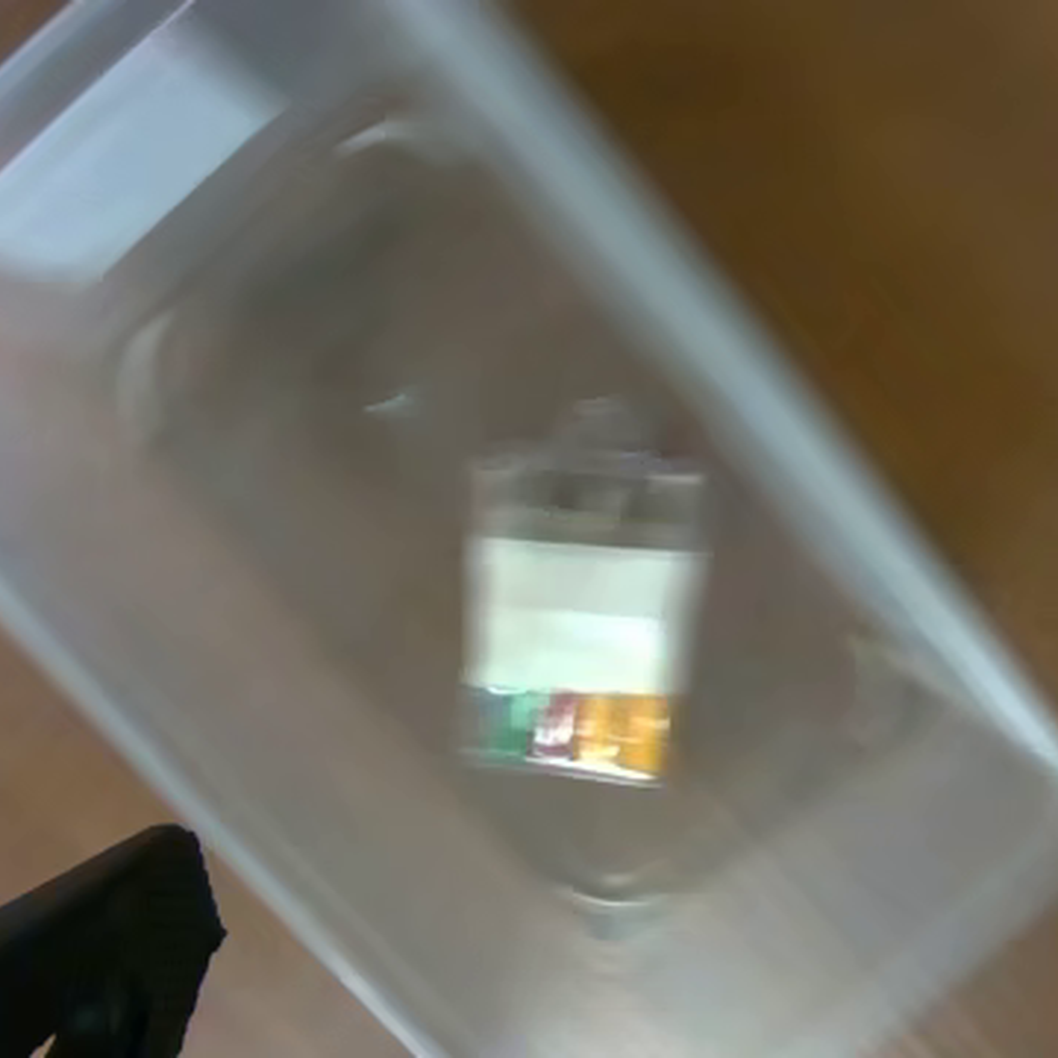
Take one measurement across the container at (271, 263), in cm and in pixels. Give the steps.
Real size ≈ 27.2 cm
Opposite edges: (182, 810), (730, 295)
Size in the image = √((730 − 182)² + (810 − 295)²) = 752 px
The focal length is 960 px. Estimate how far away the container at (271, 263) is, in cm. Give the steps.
Depth = focal length × real size ÷ size in the image = 960 × 27.2 ÷ 752 = 34.7 cm
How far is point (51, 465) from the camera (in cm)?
33.5
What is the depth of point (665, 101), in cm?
32.3
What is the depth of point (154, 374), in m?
0.331
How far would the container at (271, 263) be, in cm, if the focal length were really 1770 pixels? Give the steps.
Depth = focal length × real size ÷ size in the image = 1770 × 27.2 ÷ 752 = 64.0 cm
